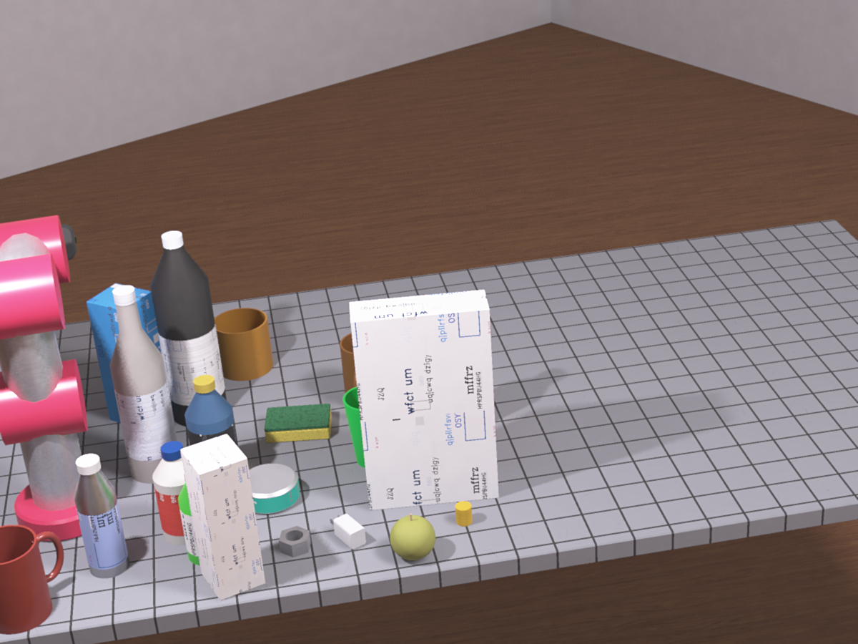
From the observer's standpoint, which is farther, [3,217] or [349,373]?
[3,217]

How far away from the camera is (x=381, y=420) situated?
1965 millimetres

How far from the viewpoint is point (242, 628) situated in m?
2.854

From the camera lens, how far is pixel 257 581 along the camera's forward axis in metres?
1.894

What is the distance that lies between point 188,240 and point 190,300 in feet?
7.907

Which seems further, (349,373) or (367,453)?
(349,373)

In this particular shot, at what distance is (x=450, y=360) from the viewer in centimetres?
193.1

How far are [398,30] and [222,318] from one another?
3.675 meters

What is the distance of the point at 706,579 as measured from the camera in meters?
2.895

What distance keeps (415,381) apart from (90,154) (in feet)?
11.816

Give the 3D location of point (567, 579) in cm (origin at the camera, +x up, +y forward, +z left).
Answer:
(-52.2, 292.5, -28.1)

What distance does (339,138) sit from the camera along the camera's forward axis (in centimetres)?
523.9

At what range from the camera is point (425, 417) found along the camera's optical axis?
1969 millimetres

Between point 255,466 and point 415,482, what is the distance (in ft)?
0.795

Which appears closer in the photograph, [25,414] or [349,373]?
[25,414]

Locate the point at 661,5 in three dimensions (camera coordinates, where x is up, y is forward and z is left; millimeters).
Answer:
(1261, 5747, -925)

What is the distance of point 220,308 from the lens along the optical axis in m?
2.618
